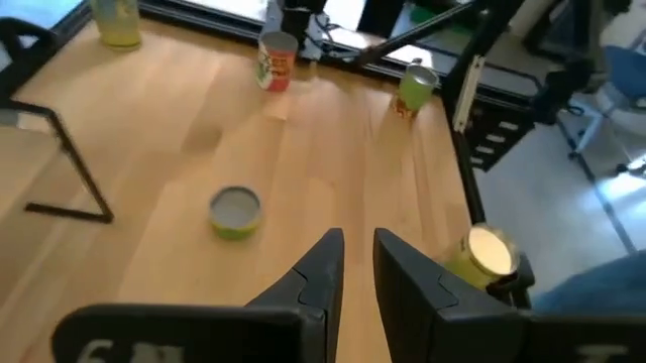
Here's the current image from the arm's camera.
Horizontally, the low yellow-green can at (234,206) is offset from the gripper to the left.
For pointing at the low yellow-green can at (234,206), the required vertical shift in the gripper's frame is down.
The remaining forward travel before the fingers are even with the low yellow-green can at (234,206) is 0.287 m.
